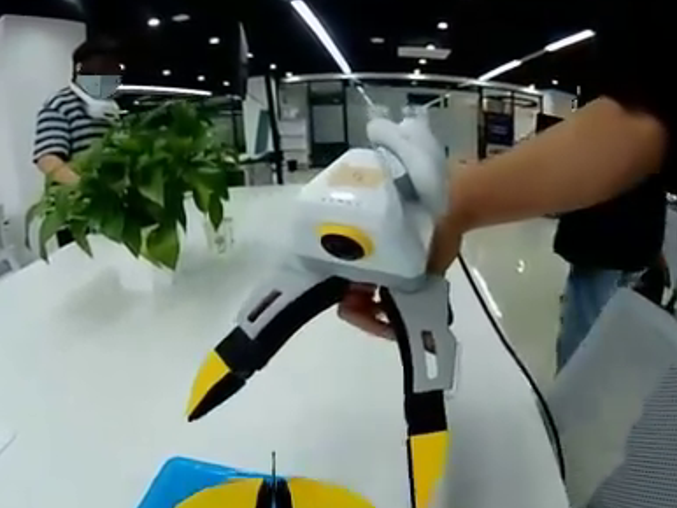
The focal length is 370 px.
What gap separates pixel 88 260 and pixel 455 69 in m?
6.382

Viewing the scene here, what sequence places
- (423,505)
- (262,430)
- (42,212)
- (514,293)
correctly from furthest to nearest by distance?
(514,293), (42,212), (262,430), (423,505)

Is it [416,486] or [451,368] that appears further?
[451,368]

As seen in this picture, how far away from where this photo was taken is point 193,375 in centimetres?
39.9

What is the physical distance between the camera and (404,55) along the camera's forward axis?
531.2cm

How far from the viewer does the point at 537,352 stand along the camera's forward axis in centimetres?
179.0

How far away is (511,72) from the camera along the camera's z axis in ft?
17.094

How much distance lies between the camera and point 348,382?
0.398 metres

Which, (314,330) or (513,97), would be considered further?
(513,97)

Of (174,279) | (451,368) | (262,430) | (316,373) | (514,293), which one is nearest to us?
(451,368)

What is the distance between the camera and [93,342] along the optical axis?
45.4 cm

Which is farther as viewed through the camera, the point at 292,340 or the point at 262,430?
the point at 292,340

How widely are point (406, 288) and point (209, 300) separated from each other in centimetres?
46.3

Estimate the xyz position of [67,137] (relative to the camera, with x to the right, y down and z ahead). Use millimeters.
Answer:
(-962, -483, 1058)

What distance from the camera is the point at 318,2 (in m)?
3.716

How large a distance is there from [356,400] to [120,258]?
0.738 m

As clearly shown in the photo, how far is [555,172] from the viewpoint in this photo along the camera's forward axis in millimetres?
237

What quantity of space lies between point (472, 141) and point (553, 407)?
617.5cm

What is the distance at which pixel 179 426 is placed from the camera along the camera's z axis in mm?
316

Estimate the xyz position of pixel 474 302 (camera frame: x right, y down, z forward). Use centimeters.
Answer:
(23.0, 7.3, 59.2)

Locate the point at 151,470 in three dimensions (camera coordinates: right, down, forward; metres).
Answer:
(-0.162, 0.192, 0.258)

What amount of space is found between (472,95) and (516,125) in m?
0.876

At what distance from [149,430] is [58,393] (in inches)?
6.26
